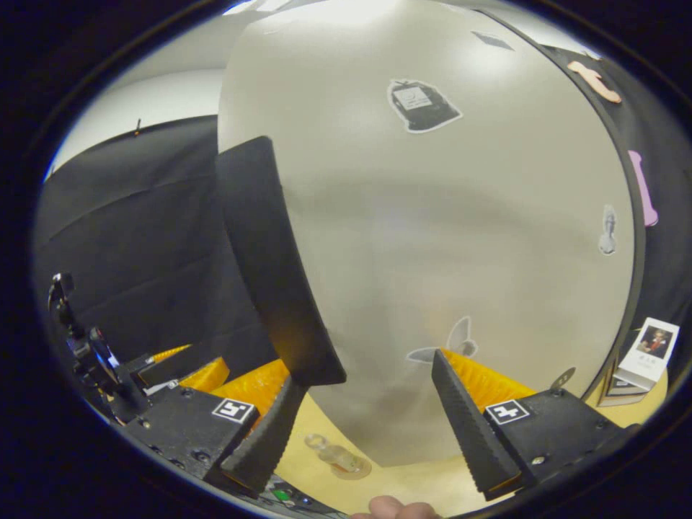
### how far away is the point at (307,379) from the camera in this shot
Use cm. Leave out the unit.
11.6

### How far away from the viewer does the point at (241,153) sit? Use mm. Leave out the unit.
93

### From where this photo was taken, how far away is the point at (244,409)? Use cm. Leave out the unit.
6.9

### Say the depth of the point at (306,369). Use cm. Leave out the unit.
11.4

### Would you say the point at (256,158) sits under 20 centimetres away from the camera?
Yep

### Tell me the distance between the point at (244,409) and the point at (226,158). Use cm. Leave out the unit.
13.0

